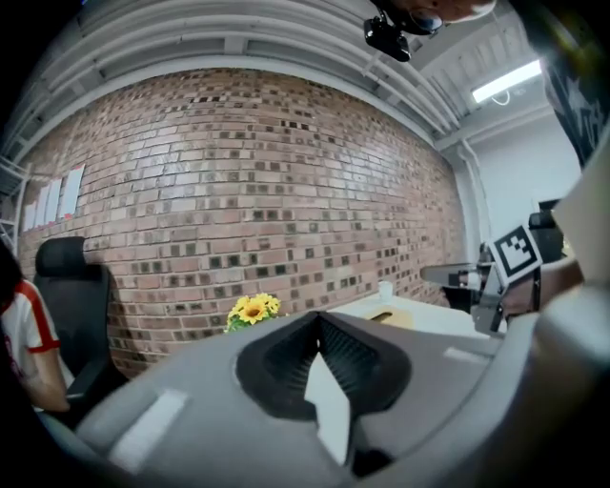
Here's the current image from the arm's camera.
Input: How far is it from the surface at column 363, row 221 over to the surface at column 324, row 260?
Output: About 328 mm
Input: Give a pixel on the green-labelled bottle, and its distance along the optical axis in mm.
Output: No green-labelled bottle in view
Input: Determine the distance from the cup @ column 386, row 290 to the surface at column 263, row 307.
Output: About 548 mm
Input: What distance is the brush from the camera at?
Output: Not in view
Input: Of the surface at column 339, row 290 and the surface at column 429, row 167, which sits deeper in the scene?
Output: The surface at column 429, row 167
